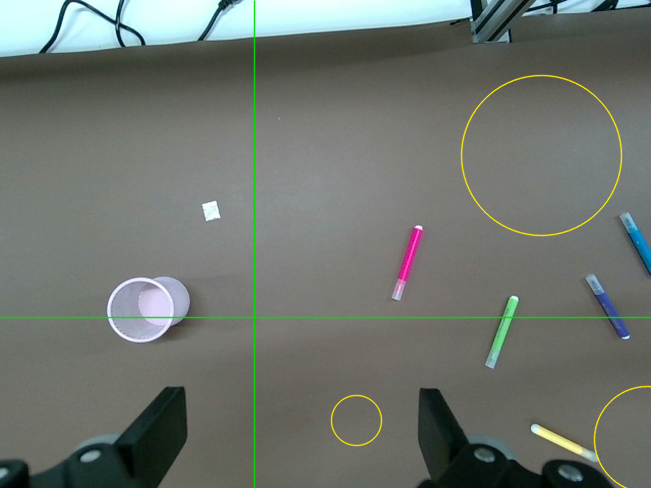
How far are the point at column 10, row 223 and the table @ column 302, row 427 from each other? About 0.572 m
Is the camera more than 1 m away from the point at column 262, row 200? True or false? False
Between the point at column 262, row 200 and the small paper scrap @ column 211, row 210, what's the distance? About 0.086 m
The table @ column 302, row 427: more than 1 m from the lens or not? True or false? False
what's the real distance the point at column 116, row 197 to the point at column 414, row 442 About 0.643 m
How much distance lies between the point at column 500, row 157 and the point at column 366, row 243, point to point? About 0.283 m
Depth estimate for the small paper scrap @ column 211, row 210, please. About 0.644 m
